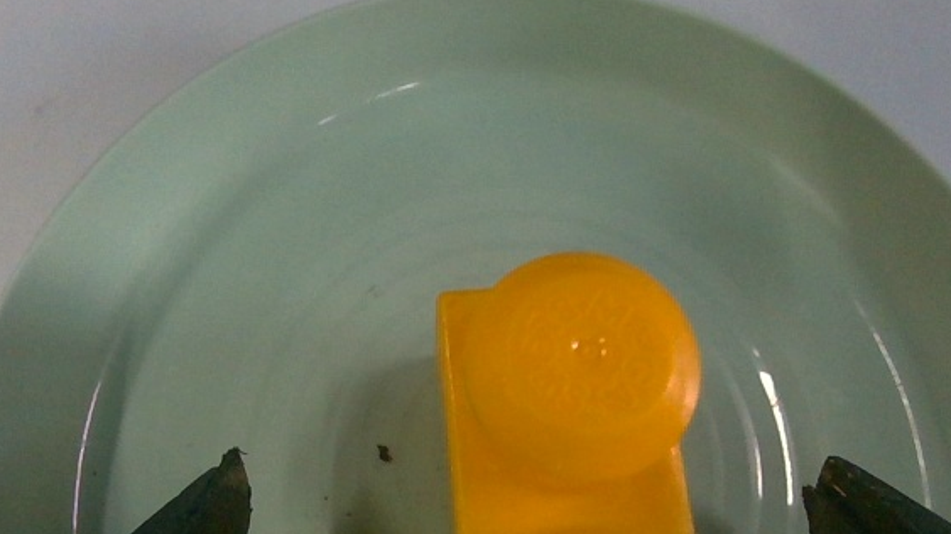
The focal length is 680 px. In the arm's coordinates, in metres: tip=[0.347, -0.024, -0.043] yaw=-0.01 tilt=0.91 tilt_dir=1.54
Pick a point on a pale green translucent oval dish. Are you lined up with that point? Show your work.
Pale green translucent oval dish: pixel (247, 257)
Spot straight below the gripper: (523, 498)
Error right in the picture: about -0.048 m
Error up in the picture: about 0.049 m
Picture right, in the arm's axes = (cos(yaw), sin(yaw)) = (cos(-0.01), sin(-0.01)) = (1.000, -0.010)
Picture up, in the arm's axes = (-sin(yaw), cos(yaw)) = (0.010, 1.000)
Move = error right * picture right + error up * picture up = -0.048 * (1.000, -0.010) + 0.049 * (0.010, 1.000) = (-0.048, 0.049) m
Target = tip + move = (0.347, -0.024) + (-0.048, 0.049) = (0.299, 0.025) m
Length of the move = sqrt((-0.048)^2 + 0.049^2) = 0.069 m
Lined up (within 0.02 m)? 0.069 >= 0.02, so no
